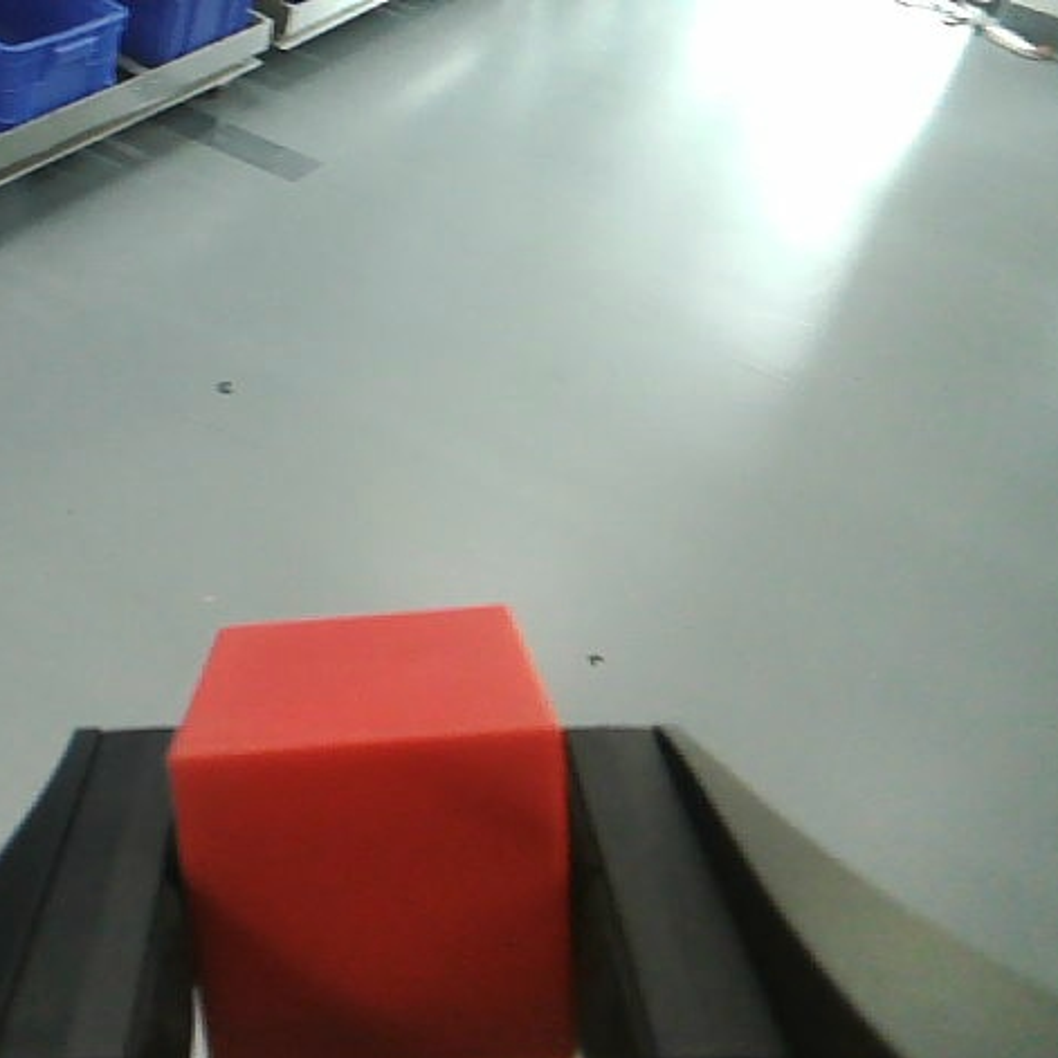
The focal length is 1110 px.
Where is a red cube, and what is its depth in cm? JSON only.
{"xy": [369, 764], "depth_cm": 10.0}
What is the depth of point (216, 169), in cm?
229.6
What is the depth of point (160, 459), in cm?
162.0
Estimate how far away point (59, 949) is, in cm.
8.7
